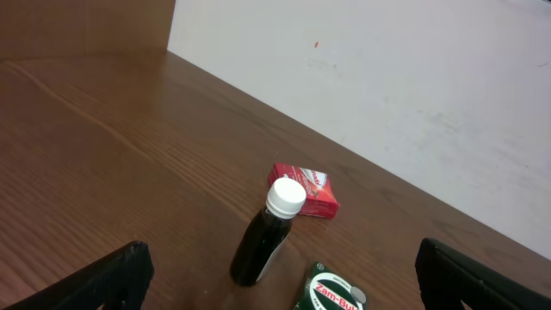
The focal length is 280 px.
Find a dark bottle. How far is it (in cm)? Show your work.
Position in the image: (269, 228)
Opposite edges: (250, 223), (282, 241)
Size in pixels = √((282 − 250)² + (241 − 223)²) = 37 px
True size ≈ 3.1 cm
Distance from the camera = focal length × true size / size in pixels = 280 × 3.1 / 37 = 23.5 cm
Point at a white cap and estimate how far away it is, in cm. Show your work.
Position in the image: (286, 198)
Opposite edges: (277, 215), (294, 181)
Size in pixels = √((294 − 277)² + (215 − 181)²) = 38 px
True size ≈ 3.2 cm
Distance from the camera = focal length × true size / size in pixels = 280 × 3.2 / 38 = 23.6 cm
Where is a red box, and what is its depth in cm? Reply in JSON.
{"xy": [320, 206], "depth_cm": 37.6}
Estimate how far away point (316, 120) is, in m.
0.638
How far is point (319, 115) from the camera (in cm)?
63.1
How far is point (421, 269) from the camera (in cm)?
9.3
